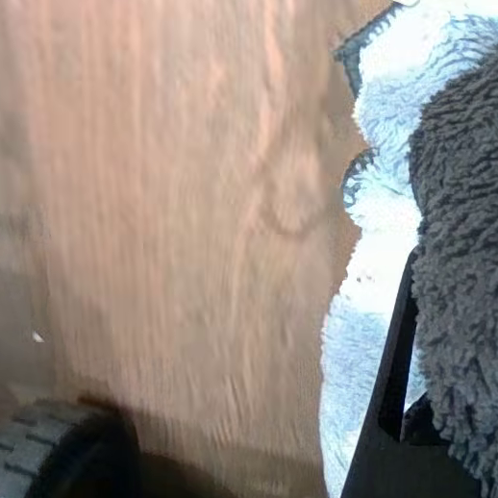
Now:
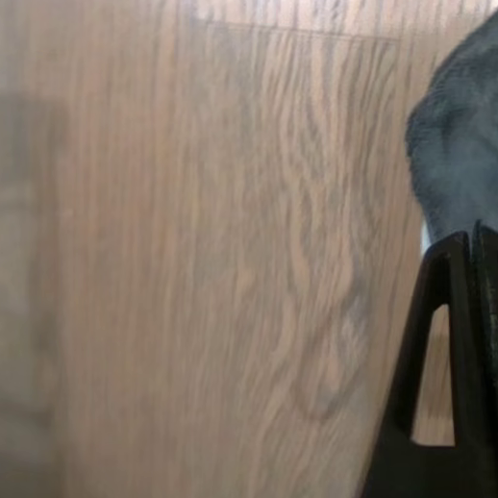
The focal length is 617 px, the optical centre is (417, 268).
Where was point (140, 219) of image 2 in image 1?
[99, 8]
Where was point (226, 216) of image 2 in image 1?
[193, 4]
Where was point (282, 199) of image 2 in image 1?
out of view
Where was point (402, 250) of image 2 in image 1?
hidden
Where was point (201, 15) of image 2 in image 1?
out of view
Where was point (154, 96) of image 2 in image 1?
out of view
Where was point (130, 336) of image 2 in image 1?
[100, 137]
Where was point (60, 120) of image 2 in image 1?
out of view
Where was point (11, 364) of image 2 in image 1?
out of view
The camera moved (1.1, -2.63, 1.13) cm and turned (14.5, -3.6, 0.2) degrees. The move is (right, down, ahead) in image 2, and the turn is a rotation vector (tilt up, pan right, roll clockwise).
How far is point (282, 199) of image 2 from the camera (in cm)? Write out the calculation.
In image 1: out of view, so can't triangulate
Estimated depth ≈ 37.5 cm
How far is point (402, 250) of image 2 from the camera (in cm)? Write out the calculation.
In image 1: hidden, so can't triangulate
Estimated depth ≈ 36.6 cm
